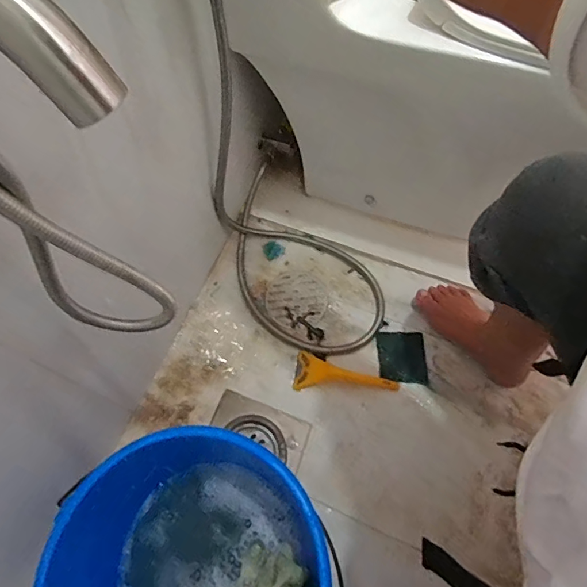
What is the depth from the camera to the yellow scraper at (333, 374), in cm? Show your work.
Edges: (292, 384), (398, 384)
Physical size parallel to the image plane ≈ 17.0 cm
Apparent size = 398 − 292 = 106 px
Focal length ≈ 450 px
Distance from the camera = focal length × physical size / apparent size = 450 × 17.0 / 106 = 72.2 cm
